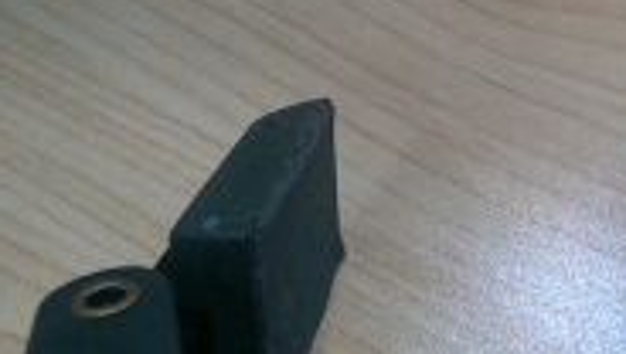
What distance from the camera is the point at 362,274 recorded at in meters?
0.11

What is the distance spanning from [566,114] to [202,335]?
0.226 feet

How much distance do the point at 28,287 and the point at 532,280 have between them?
72 millimetres

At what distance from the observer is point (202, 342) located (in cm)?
7.3

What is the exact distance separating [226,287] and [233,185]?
0.036ft

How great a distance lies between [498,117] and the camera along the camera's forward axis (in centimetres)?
11.5

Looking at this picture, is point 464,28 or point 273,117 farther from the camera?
point 464,28

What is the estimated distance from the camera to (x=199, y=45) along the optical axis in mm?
132

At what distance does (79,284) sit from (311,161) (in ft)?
0.08

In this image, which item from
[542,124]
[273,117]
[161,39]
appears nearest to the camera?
[273,117]

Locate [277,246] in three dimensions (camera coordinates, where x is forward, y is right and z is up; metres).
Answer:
(0.072, -0.003, -0.006)

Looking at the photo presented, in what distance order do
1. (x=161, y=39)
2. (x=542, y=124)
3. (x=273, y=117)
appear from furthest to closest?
1. (x=161, y=39)
2. (x=542, y=124)
3. (x=273, y=117)

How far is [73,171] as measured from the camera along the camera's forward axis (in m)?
0.12

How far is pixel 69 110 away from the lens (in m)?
0.13

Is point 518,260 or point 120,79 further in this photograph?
point 120,79

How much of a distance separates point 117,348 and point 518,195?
6.5cm

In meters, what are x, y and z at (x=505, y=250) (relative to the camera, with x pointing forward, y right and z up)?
(0.106, 0.028, -0.011)

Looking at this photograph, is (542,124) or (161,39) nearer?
(542,124)

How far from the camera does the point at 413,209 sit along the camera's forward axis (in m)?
0.11

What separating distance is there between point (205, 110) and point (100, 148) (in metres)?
0.02

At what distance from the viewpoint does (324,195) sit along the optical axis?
8.8 centimetres

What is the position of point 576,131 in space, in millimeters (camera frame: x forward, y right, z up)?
(112, 41, 7)

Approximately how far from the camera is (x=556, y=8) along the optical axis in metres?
0.12
